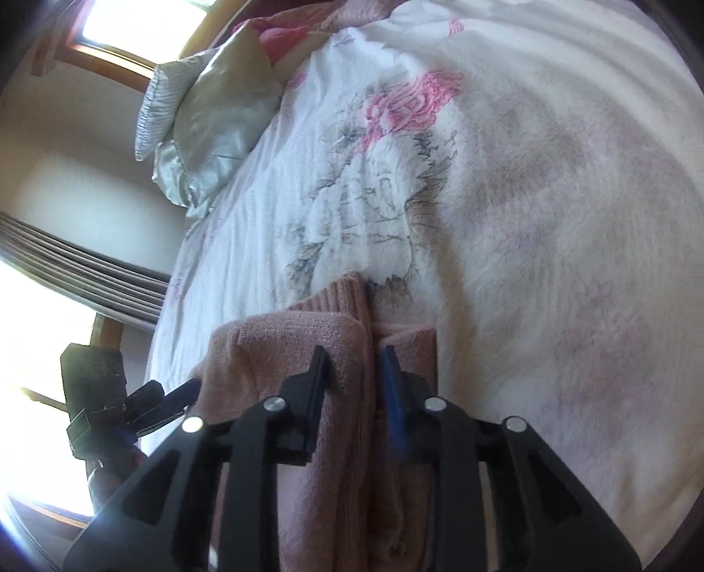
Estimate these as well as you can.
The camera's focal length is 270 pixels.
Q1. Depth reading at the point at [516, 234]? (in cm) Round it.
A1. Maybe 11cm.

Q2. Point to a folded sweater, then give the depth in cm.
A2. [303, 348], 13cm

